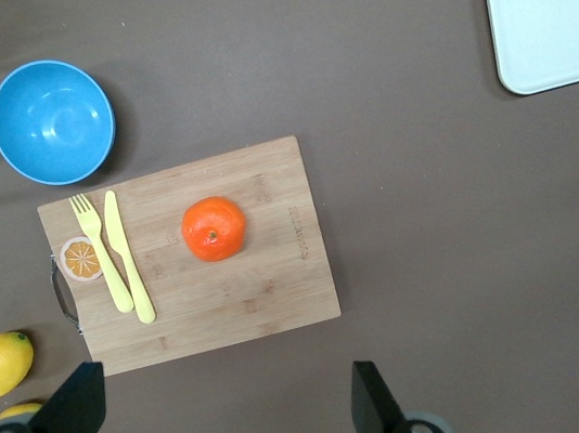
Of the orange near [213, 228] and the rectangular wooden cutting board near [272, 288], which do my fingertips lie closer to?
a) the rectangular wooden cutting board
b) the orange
b) the orange
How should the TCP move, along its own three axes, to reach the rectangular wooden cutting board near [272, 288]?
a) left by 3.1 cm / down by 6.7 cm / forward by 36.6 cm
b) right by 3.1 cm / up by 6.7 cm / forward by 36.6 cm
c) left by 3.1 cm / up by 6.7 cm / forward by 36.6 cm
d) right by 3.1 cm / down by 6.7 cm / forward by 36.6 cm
d) right by 3.1 cm / down by 6.7 cm / forward by 36.6 cm
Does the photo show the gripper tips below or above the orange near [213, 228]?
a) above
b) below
b) below
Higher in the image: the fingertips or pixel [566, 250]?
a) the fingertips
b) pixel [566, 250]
b) pixel [566, 250]
